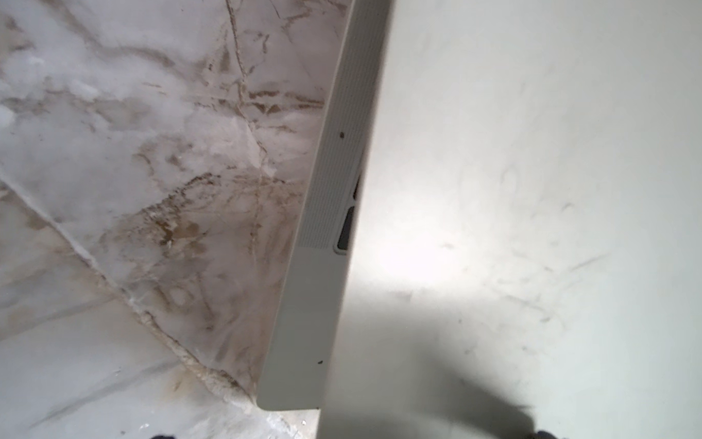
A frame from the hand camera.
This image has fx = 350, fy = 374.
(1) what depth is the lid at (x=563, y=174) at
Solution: roughly 79 millimetres
